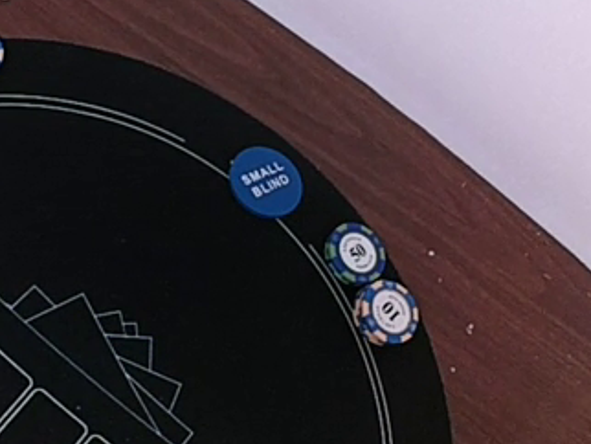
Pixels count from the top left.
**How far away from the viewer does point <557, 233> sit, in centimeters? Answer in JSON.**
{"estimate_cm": 50.7}

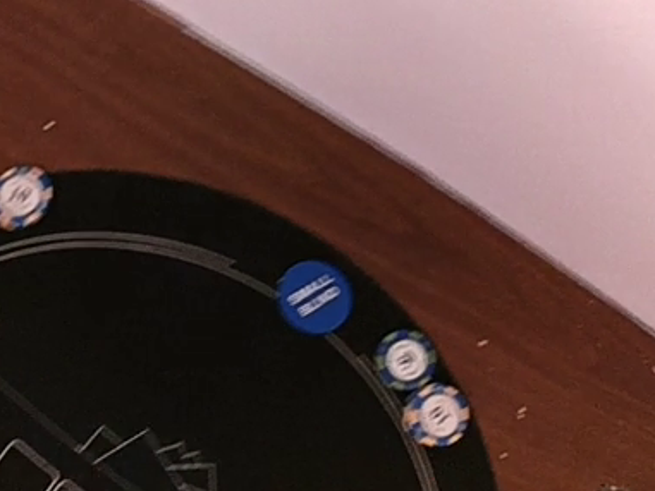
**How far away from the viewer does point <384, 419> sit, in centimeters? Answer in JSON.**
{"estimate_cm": 35.7}

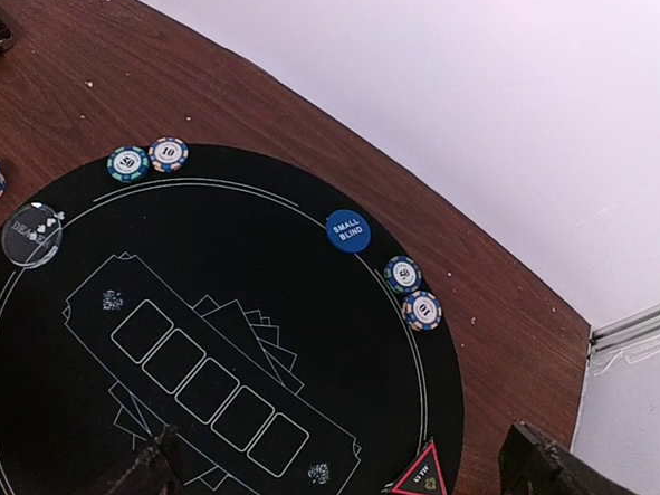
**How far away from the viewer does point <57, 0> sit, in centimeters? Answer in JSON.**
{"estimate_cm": 40.0}

